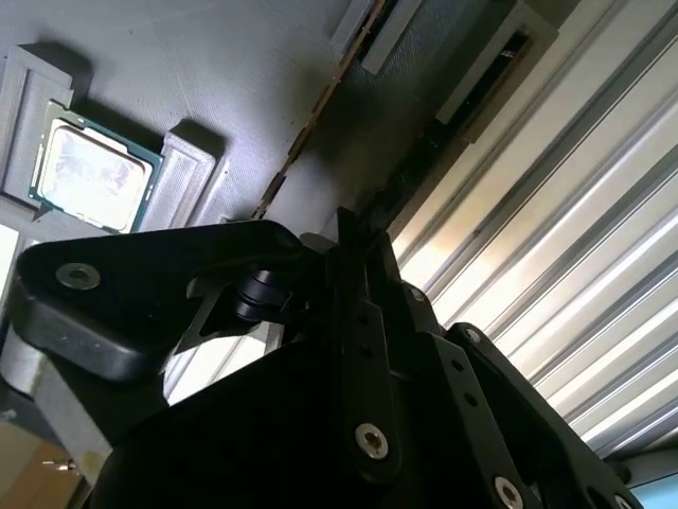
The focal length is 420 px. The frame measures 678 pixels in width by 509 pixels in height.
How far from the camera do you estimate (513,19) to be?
0.110 m

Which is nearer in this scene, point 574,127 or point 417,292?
point 417,292

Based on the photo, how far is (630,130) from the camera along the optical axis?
0.152 meters

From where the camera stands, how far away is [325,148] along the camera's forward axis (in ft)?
0.485

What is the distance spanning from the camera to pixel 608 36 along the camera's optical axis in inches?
5.37

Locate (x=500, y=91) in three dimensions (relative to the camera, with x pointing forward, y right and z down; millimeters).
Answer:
(118, 46, -46)

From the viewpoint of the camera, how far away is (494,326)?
196 millimetres

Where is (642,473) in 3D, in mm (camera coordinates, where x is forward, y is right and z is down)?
(229, 168, 121)

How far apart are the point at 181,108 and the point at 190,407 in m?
0.108

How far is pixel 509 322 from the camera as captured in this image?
0.641ft

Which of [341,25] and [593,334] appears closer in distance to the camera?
[341,25]

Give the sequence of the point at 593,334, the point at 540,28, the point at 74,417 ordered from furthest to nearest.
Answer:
the point at 593,334
the point at 540,28
the point at 74,417

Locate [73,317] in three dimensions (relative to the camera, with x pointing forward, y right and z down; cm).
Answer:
(6.5, -4.1, 1.0)

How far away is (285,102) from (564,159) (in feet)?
0.346

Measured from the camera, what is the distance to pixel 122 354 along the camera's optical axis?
0.215ft

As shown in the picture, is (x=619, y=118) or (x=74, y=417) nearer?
(x=74, y=417)

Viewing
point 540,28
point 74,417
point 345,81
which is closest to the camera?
point 74,417

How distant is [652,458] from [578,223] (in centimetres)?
16.7

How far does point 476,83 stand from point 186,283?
0.094 m

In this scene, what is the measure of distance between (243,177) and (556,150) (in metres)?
0.117

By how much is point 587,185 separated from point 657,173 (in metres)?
0.026

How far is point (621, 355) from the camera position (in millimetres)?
207

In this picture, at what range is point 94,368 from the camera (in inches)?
2.62
